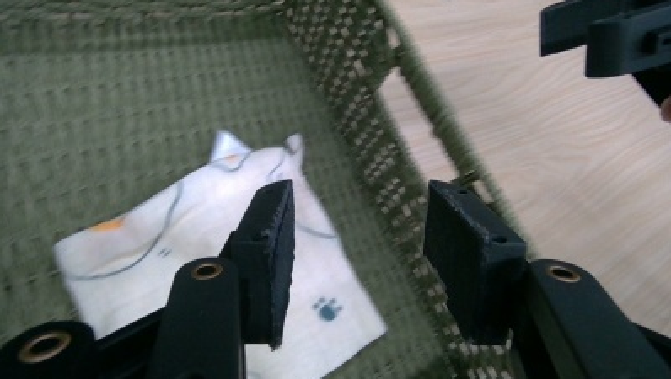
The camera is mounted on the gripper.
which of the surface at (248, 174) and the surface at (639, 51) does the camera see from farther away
The surface at (248, 174).

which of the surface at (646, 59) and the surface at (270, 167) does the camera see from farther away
The surface at (270, 167).

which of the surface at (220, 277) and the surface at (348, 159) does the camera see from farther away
The surface at (348, 159).

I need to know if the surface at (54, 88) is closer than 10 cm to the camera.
No.

